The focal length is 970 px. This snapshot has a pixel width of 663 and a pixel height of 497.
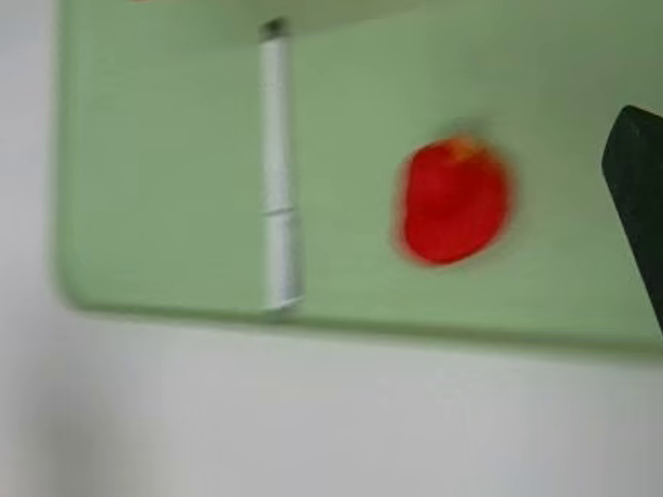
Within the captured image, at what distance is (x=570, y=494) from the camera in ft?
1.233

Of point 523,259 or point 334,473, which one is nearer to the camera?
point 523,259

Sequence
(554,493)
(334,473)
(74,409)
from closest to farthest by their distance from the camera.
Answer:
(554,493), (334,473), (74,409)

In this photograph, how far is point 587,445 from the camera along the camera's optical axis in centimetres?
37.2

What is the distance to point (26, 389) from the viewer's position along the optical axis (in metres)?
0.586

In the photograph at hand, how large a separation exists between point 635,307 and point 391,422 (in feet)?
0.370

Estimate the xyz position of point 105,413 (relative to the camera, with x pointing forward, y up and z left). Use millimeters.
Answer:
(537, -93, 127)

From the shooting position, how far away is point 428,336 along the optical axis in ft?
1.349

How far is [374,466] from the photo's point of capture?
428 mm

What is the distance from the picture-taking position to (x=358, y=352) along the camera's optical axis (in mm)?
433

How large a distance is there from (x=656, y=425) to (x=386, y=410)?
0.355ft

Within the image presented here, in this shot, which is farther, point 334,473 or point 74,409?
point 74,409

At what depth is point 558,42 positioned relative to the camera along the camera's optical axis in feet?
1.246

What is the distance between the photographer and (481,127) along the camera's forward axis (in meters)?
0.399

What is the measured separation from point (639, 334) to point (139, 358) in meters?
0.263

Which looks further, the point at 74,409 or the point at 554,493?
the point at 74,409

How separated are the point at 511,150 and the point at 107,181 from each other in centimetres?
24.6

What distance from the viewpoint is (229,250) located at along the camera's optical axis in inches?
18.92

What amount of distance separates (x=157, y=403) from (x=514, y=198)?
225 mm

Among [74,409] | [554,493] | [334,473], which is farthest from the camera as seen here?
[74,409]

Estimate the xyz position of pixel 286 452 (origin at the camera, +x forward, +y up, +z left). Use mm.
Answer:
(456, -93, 23)

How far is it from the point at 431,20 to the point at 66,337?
287 mm

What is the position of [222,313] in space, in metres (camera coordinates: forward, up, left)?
(0.482, -0.032, 0.055)
